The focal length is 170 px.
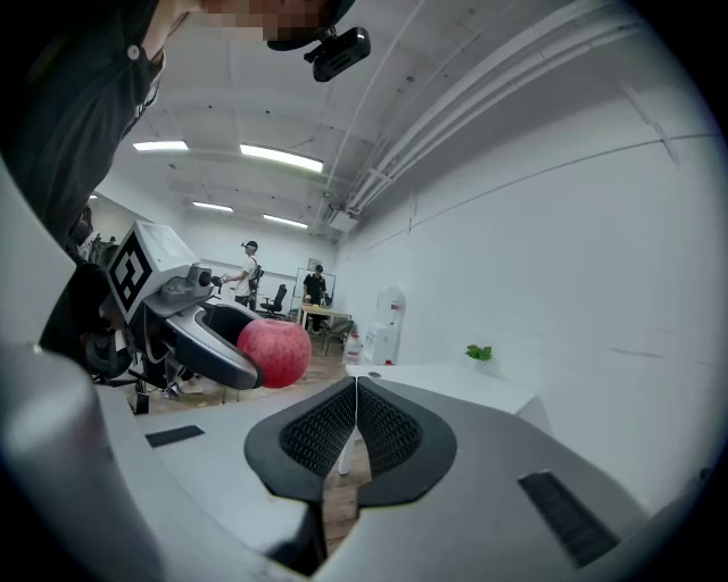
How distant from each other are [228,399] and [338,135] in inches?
140.33

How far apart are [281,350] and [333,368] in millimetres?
2536

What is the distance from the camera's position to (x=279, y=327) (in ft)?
0.531

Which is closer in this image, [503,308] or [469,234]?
[503,308]

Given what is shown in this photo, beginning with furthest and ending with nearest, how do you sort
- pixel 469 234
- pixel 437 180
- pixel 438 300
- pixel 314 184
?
pixel 314 184, pixel 437 180, pixel 438 300, pixel 469 234

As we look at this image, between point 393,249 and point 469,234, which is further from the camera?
point 393,249

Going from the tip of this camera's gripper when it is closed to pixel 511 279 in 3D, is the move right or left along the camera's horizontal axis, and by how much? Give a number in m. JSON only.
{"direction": "right", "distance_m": 0.959}

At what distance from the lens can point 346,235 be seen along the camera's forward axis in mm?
5079

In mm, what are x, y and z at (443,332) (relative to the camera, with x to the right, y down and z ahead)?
(675, 375, 1387)

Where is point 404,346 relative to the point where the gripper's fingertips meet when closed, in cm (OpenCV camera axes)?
(44.2, 57.7, 171.3)

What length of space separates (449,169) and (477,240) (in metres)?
0.983

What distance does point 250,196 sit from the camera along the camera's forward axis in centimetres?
374.7

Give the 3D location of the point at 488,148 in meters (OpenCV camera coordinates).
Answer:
(1.116, -1.278, 1.078)

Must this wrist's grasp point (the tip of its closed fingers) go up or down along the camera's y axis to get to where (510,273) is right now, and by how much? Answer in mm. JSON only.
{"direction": "up", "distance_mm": 159}

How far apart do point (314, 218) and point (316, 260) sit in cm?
139.5

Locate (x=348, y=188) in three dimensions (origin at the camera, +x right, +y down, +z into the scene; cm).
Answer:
(-34.2, -210.7, 324.6)

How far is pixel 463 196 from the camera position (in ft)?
4.440

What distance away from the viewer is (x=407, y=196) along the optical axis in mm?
2253

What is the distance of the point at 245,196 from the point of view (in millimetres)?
3705

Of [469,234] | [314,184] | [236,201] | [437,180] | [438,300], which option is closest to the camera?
[469,234]

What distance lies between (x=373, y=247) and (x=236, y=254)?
4.473 meters

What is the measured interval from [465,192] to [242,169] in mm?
4152

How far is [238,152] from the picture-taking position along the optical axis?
7.146 ft

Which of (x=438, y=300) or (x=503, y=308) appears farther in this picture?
(x=438, y=300)

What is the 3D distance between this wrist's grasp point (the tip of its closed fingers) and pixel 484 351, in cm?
118.5

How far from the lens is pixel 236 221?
14.801 feet

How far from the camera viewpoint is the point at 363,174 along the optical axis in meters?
2.480
